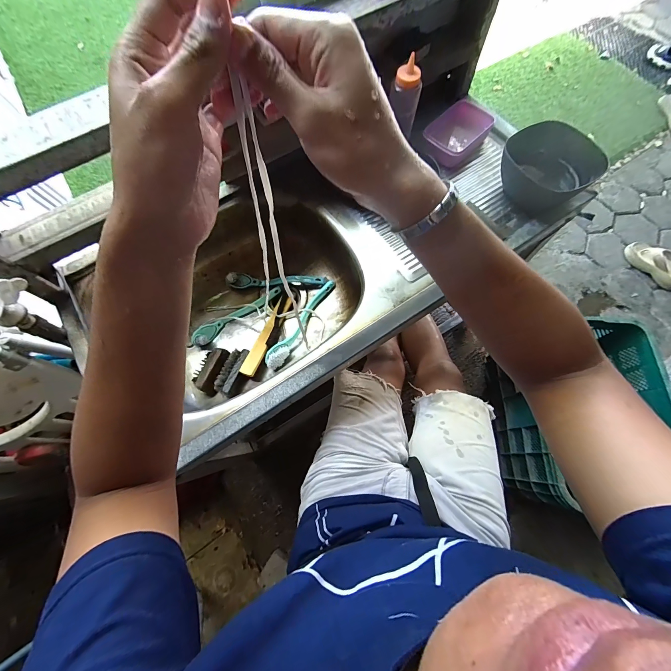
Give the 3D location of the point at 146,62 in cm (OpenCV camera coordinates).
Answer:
(-10.6, -15.3, 16.8)

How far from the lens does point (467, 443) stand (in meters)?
0.546

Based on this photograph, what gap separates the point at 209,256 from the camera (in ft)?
2.316

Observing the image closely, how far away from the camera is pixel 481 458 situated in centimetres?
52.6

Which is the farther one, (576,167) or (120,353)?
(576,167)

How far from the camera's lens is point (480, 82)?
169.6cm

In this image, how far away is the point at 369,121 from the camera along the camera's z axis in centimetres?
18.1

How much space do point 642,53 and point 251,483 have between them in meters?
3.063

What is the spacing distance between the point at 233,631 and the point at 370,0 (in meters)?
0.783

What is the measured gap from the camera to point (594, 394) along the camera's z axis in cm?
25.4

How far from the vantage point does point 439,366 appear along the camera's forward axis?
0.688 meters

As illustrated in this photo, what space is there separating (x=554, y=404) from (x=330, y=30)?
0.330 m

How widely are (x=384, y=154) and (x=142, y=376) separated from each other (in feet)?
0.785

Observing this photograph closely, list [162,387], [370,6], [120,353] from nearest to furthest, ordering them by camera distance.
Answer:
[120,353], [162,387], [370,6]

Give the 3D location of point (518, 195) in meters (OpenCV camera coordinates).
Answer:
(0.369, -0.283, 0.602)

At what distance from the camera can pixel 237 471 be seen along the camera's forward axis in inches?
41.33

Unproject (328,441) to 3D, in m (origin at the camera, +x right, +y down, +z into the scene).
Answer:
(-0.013, 0.207, 0.585)

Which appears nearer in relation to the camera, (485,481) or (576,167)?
(485,481)

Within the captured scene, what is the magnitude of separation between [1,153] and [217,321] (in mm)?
390

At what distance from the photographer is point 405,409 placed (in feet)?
2.373

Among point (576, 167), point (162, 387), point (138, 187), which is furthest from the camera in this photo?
point (576, 167)

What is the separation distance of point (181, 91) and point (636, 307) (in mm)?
1794

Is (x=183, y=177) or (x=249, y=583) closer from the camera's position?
(x=183, y=177)
